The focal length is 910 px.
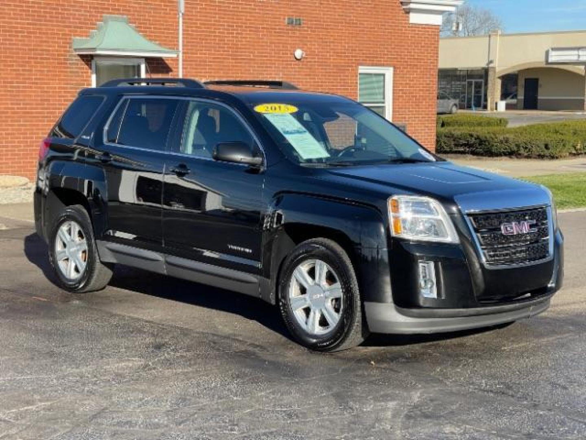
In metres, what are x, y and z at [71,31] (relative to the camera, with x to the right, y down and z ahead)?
(-3.92, -3.32, 16.16)

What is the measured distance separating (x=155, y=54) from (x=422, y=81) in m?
7.05

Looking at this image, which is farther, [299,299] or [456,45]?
[456,45]

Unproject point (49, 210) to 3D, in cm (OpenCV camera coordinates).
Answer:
(-230, -9, 866)

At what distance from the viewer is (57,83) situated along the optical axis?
1611 centimetres

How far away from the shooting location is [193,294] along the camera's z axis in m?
8.38

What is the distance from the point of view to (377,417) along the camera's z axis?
5.05 meters

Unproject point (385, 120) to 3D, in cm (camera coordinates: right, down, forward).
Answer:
(81, -87, 802)

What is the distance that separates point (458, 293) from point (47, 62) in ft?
38.7

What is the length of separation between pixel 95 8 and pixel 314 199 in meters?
11.3

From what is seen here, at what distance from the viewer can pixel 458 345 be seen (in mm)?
6605

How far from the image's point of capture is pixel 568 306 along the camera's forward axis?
7891mm

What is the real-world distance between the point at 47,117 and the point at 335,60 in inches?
256

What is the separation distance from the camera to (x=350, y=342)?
6230 millimetres

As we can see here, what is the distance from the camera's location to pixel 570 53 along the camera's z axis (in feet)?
196

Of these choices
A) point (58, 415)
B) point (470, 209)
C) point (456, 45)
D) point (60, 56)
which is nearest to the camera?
point (58, 415)

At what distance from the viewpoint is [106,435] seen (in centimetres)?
478

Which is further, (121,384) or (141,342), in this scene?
(141,342)

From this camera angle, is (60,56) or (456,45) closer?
(60,56)

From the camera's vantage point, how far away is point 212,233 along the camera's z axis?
7.01 m

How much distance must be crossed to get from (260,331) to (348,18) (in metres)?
13.8

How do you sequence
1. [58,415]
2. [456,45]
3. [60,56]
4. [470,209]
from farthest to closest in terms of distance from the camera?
[456,45] → [60,56] → [470,209] → [58,415]

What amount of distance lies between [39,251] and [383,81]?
11733mm
